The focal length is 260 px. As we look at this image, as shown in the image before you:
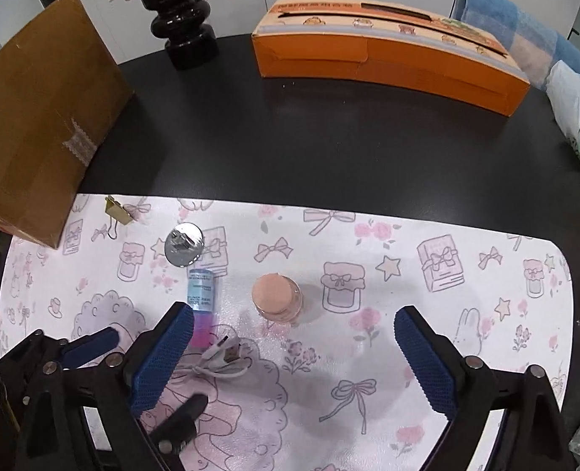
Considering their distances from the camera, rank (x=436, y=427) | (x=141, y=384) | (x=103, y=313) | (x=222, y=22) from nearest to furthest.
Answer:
(x=141, y=384)
(x=436, y=427)
(x=103, y=313)
(x=222, y=22)

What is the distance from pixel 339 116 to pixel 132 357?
25.7 cm

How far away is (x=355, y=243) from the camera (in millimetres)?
191

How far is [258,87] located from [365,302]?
260 mm

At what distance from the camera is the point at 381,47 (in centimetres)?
20.8

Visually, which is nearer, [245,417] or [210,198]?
[245,417]

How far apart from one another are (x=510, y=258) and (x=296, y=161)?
0.216 meters

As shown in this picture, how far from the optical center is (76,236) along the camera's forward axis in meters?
0.228

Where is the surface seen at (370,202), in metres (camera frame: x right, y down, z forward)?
(0.065, -0.027, 0.203)

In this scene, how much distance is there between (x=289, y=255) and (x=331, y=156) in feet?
0.320

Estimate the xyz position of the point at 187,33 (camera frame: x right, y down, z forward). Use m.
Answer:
(-0.147, -0.284, 0.262)

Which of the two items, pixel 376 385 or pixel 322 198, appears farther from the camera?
pixel 322 198

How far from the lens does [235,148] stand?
0.783 feet

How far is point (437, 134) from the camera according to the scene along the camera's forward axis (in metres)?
0.222

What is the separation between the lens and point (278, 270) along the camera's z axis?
0.191 meters

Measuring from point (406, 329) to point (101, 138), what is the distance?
0.403 m

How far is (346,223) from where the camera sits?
0.198 metres

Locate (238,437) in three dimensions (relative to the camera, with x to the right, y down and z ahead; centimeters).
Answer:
(-3.9, 15.0, 14.6)

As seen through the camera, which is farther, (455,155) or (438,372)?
(455,155)

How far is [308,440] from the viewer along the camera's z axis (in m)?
0.142

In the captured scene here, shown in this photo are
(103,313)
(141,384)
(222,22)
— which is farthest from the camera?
(222,22)

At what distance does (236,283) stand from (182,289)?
0.155ft

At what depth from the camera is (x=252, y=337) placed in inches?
6.87
